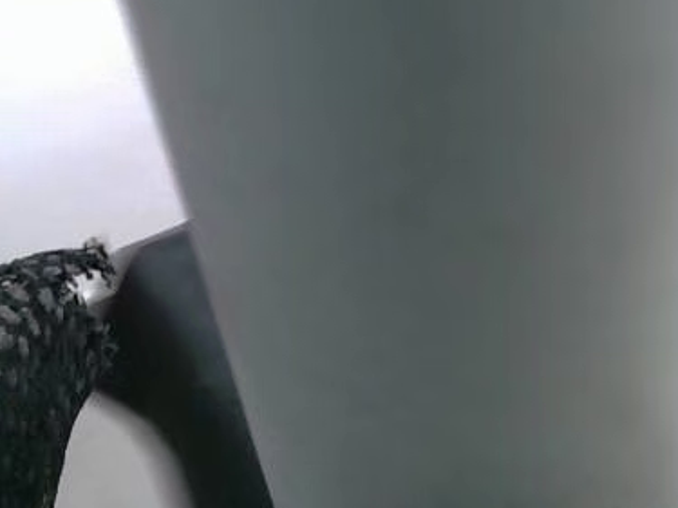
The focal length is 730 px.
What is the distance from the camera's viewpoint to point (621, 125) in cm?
6.4

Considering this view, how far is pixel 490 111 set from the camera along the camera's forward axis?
2.35 inches

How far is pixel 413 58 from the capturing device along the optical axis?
0.06 metres

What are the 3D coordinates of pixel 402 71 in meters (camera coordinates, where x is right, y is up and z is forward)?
(0.005, 0.014, 0.058)

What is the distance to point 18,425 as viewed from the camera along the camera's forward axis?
0.07m

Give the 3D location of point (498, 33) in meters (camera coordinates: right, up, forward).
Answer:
(0.012, 0.017, 0.057)

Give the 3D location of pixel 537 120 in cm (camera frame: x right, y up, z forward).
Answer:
(1.6, 1.1, 6.1)

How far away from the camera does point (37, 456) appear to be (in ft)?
0.22

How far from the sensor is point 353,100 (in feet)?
0.20

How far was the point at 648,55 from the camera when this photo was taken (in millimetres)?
62

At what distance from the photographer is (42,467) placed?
6.8cm

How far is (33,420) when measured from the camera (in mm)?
68
